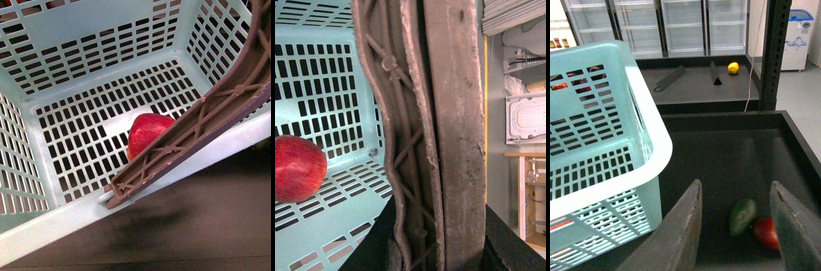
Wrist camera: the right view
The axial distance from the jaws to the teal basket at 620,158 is 28 centimetres.
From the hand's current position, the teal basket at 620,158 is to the left.
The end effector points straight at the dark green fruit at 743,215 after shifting 5 centimetres to the right and 33 centimetres down.
